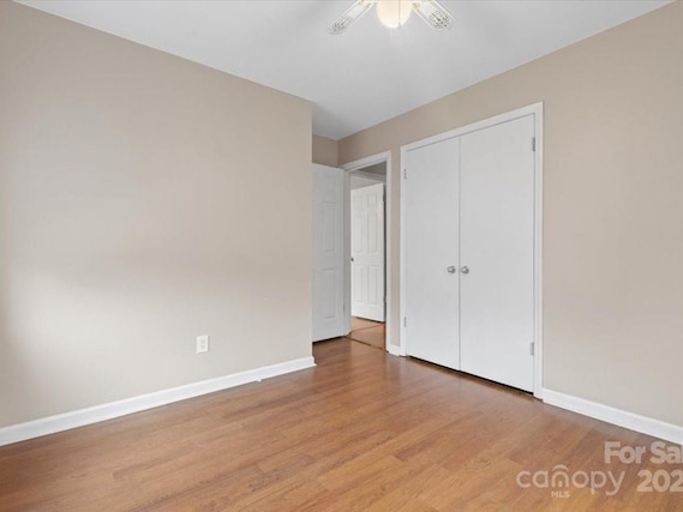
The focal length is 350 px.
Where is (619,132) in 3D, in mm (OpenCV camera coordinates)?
(1726, -766, 2123)

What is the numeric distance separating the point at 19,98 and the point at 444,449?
3074 mm

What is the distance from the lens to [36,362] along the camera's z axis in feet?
6.64

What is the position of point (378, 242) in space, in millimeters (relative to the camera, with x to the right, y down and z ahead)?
(568, -201, 5245)

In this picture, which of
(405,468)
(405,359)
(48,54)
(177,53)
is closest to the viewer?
(405,468)

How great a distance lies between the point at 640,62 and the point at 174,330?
346cm

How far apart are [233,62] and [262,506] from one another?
2785 millimetres

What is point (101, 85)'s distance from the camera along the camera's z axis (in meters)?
2.22

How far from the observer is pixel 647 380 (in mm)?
2027

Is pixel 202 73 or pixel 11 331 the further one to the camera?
pixel 202 73

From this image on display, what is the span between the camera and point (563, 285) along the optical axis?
2.36m

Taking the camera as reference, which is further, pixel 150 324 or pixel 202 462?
pixel 150 324

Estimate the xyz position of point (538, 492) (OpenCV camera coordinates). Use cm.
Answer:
(88, 105, 153)

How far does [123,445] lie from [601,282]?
3.02m

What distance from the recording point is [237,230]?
2.78 metres

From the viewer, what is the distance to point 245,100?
111 inches

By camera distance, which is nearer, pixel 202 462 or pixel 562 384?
pixel 202 462

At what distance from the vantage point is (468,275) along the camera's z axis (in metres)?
2.92

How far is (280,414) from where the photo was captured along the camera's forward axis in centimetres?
228

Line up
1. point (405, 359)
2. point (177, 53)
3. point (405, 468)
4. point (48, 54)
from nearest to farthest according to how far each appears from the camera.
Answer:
point (405, 468)
point (48, 54)
point (177, 53)
point (405, 359)

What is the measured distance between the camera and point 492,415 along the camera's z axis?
224cm

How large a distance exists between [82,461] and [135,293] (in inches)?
38.4

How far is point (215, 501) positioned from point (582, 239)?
256 centimetres
